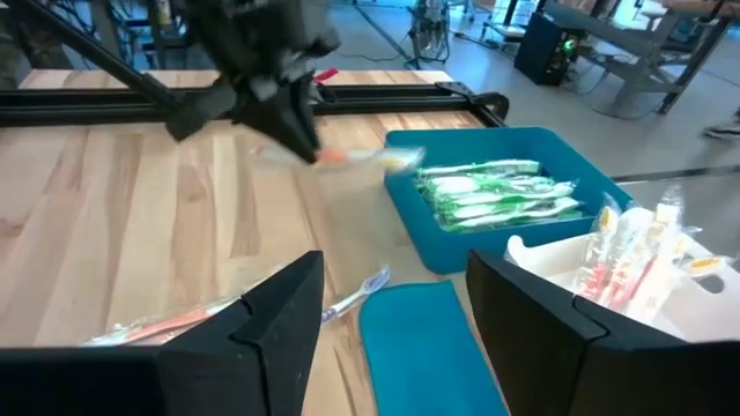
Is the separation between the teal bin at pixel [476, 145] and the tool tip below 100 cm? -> yes
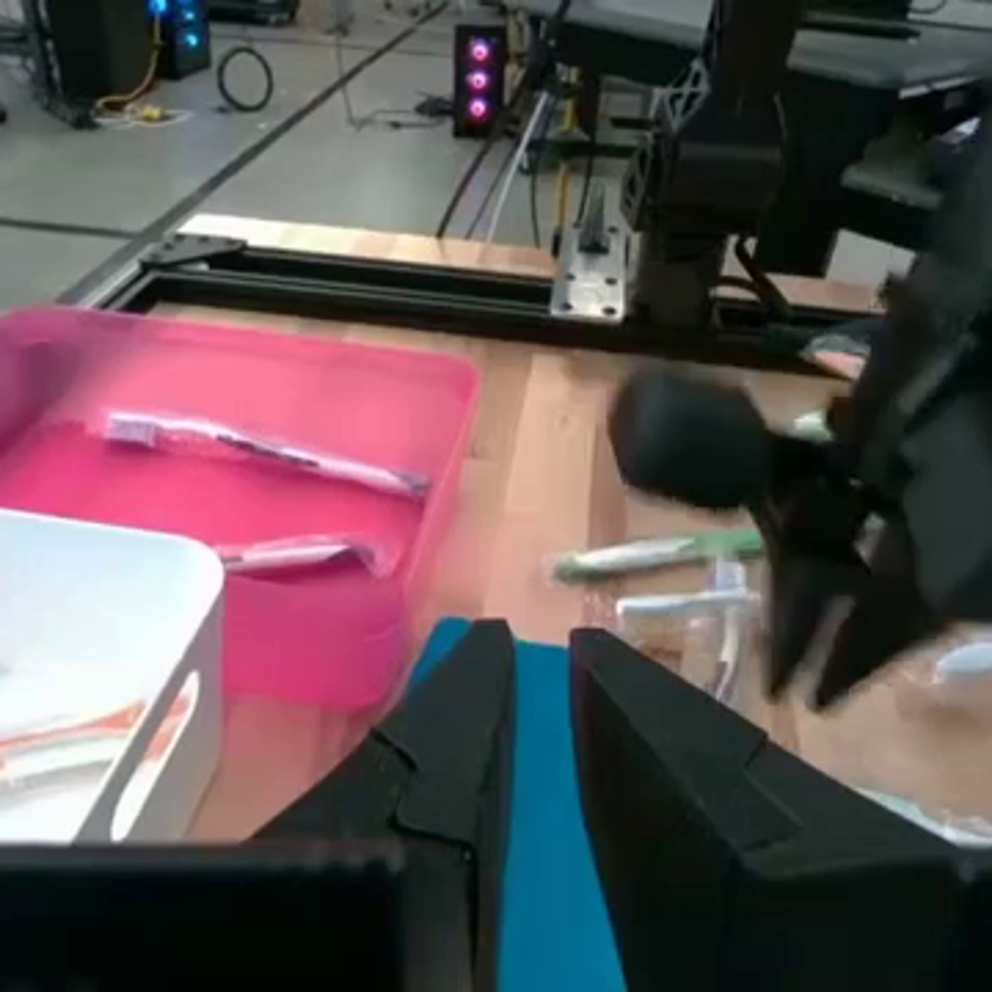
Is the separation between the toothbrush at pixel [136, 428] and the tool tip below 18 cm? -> no
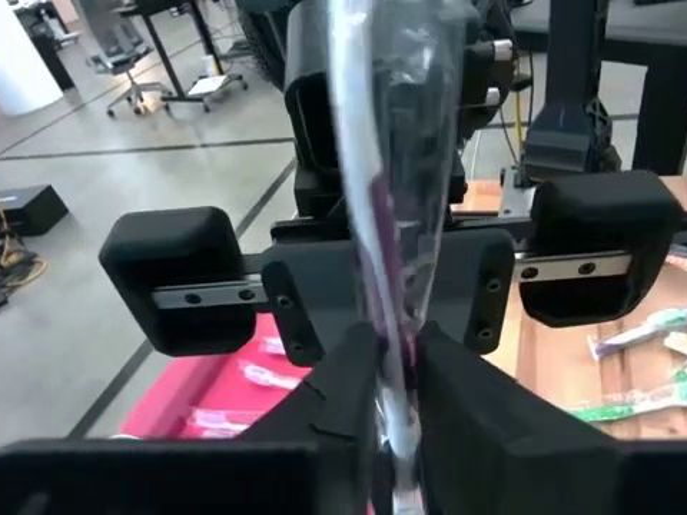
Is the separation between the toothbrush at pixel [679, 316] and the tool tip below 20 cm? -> no
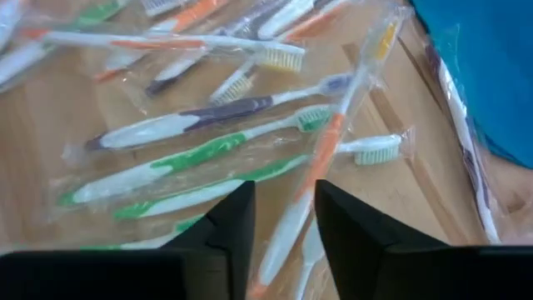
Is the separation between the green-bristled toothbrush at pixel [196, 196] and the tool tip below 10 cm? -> yes
